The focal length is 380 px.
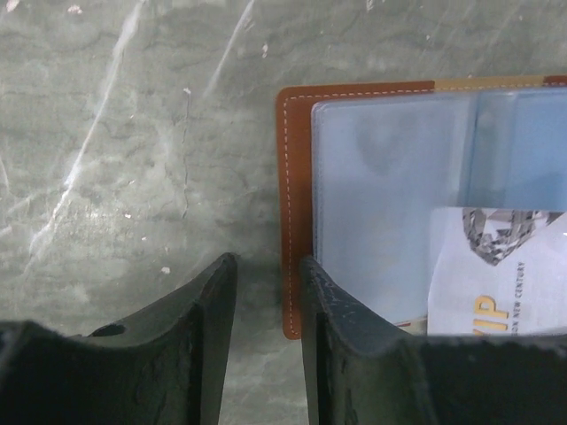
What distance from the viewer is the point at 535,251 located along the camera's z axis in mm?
138

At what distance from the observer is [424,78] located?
0.139 metres

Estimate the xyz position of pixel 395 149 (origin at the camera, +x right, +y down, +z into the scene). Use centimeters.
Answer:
(4.2, -2.4, 14.3)

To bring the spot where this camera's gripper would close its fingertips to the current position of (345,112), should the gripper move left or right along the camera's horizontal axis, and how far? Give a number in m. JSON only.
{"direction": "right", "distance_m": 0.029}

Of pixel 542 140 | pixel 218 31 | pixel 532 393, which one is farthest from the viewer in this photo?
pixel 542 140

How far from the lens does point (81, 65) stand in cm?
12.3

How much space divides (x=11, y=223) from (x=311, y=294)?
0.366 feet

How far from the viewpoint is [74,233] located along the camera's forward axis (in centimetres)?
14.0

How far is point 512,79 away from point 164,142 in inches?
5.19

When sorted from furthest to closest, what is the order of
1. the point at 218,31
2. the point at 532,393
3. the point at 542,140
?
the point at 542,140, the point at 218,31, the point at 532,393

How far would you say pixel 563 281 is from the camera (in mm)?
136

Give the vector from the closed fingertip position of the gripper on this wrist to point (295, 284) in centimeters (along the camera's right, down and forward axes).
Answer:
(1.1, 1.1, 0.9)

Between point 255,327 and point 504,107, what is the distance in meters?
0.132

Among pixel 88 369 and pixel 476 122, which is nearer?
pixel 88 369

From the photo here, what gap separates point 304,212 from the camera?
14.8cm

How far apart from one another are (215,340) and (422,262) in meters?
0.093

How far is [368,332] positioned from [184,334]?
0.036 metres

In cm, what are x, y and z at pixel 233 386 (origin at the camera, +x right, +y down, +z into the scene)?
(-2.3, 7.9, 17.3)

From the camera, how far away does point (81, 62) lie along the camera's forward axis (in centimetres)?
12.2

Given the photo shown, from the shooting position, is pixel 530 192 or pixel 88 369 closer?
pixel 88 369

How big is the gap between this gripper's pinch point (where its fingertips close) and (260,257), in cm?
0.5

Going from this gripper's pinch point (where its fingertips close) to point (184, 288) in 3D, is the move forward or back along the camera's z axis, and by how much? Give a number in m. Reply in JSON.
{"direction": "back", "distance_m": 0.046}

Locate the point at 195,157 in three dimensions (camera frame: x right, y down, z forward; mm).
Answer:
(-32, -20, 137)

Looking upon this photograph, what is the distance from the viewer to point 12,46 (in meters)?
0.118

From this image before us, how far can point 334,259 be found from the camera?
152mm

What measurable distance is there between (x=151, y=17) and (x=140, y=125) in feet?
0.113
